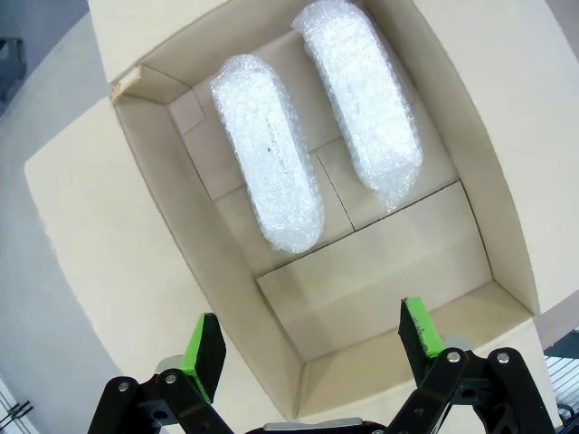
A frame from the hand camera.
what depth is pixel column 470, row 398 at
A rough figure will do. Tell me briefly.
Pixel column 470, row 398 sits 8 cm from the camera.
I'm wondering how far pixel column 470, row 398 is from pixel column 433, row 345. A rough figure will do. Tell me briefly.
Straight-line distance, pixel column 433, row 345 to pixel column 470, row 398: 2 cm.
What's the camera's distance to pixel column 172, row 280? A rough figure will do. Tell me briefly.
Pixel column 172, row 280 is at a depth of 26 cm.
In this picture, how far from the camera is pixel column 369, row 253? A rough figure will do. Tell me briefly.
From where the picture was taken, pixel column 369, row 253 is about 33 cm away.
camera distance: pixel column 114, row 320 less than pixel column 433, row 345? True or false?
false
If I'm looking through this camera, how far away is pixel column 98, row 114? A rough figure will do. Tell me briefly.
Pixel column 98, row 114 sits 24 cm from the camera.
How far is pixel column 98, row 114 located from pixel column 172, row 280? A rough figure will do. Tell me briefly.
Going straight from pixel column 98, row 114 to pixel column 172, row 280 covers 16 cm.
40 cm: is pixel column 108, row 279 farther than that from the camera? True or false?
false
